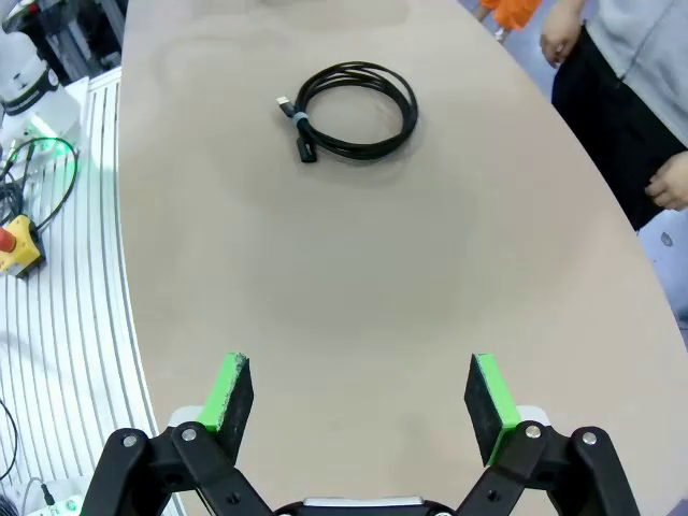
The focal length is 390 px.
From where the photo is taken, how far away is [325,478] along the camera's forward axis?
311 mm

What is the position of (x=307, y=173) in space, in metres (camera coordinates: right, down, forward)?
(-0.042, -0.106, 0.423)

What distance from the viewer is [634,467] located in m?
0.31

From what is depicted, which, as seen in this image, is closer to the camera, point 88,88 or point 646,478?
point 646,478

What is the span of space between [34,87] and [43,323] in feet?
1.43

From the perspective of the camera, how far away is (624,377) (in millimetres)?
344

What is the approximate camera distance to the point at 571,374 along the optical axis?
347mm

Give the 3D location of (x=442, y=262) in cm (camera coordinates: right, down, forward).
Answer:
(9.8, -0.6, 38.8)

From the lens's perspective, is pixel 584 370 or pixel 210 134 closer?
pixel 584 370

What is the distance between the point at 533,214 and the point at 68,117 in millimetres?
850

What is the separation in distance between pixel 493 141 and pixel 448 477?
0.39 m

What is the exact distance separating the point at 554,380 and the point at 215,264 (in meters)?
0.36

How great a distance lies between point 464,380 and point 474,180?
0.23 metres

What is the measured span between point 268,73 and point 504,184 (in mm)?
345

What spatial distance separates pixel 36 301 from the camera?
0.51 meters

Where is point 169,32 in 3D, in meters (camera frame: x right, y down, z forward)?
(-0.303, -0.404, 0.532)

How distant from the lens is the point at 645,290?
38.1 centimetres

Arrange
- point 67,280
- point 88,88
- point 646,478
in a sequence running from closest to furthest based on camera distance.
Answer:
point 646,478 → point 67,280 → point 88,88

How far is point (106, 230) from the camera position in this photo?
55.8 cm

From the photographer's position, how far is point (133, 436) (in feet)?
0.28

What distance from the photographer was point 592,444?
0.08 m

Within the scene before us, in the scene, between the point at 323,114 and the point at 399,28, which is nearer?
the point at 323,114

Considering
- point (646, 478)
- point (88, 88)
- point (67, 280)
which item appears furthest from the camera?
point (88, 88)
